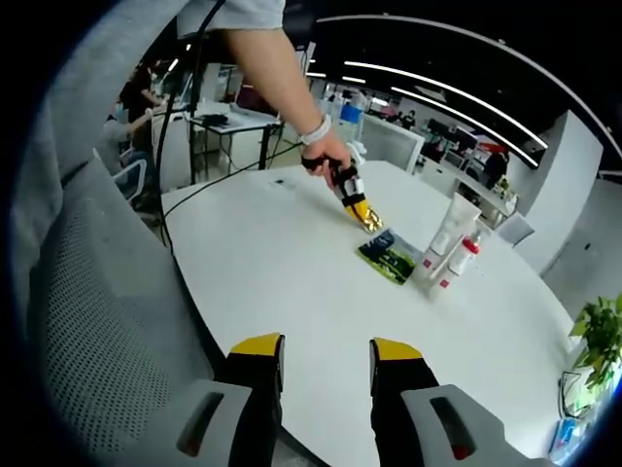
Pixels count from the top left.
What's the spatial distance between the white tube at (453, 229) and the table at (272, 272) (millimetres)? 323
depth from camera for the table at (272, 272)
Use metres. 0.317
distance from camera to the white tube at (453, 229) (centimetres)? 31.8
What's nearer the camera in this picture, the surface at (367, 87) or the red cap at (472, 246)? red cap at (472, 246)
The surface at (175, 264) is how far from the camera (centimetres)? 28.2
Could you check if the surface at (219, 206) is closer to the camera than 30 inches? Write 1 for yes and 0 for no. 1
